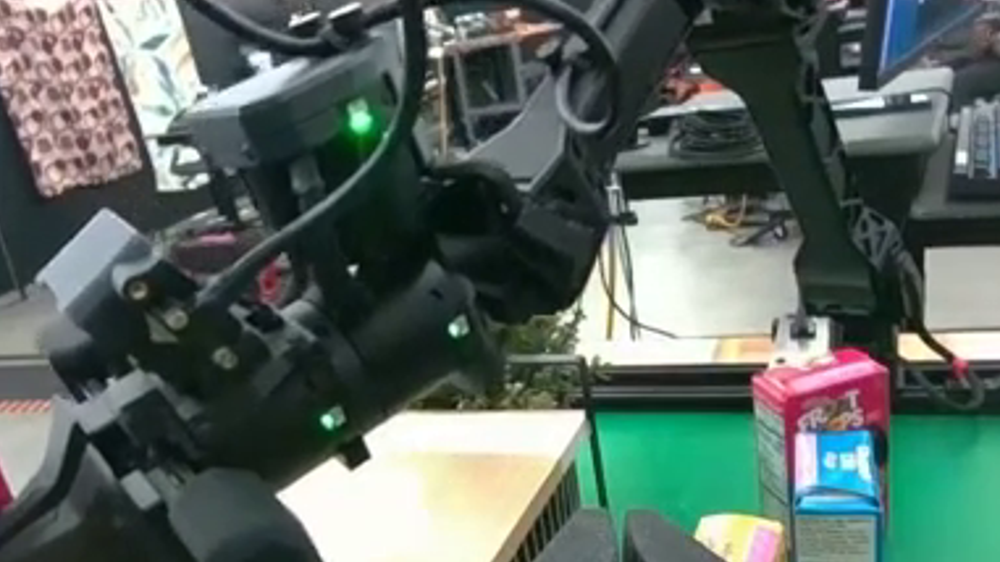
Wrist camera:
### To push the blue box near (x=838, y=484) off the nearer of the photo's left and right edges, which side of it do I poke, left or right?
left

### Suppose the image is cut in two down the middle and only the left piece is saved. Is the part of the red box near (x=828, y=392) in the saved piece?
no

